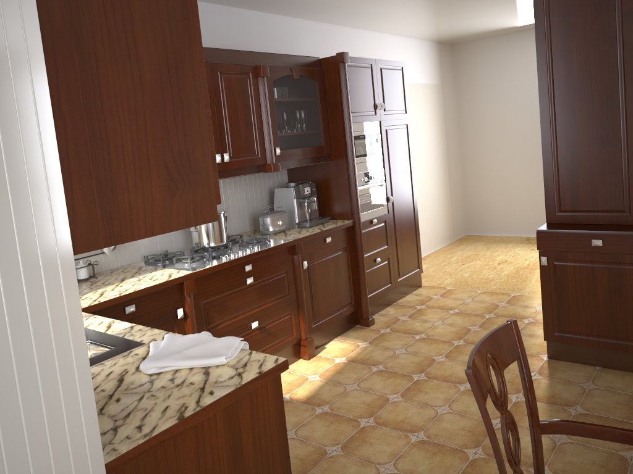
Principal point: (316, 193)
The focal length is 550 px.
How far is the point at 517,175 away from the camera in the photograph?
6672mm

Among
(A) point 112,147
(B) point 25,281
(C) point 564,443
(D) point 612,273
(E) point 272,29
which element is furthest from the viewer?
(E) point 272,29

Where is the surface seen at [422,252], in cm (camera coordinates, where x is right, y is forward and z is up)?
(120, 620, -67)

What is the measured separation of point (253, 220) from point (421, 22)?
104 inches

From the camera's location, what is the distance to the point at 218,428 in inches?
54.8

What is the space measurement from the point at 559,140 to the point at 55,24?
282 centimetres

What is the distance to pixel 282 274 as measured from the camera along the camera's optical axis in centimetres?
347

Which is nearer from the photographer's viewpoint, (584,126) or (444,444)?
(444,444)

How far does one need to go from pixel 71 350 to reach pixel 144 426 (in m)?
0.38

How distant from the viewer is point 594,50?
9.77ft

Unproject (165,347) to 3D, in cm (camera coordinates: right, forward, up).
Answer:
(-47, 170, -48)

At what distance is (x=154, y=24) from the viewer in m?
1.29

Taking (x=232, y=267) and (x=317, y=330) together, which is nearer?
(x=232, y=267)

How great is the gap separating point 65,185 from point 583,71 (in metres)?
2.84

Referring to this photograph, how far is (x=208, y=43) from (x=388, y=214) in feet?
6.38

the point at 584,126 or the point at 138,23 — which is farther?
the point at 584,126

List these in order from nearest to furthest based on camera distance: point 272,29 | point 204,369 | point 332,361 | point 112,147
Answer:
1. point 112,147
2. point 204,369
3. point 332,361
4. point 272,29

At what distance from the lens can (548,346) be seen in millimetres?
3245

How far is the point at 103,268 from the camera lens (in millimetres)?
3129

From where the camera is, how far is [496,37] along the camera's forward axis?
6594 millimetres

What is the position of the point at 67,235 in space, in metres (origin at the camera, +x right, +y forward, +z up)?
(-0.47, 1.03, -0.08)

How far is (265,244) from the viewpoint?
135 inches

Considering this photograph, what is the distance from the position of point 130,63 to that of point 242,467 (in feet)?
3.52
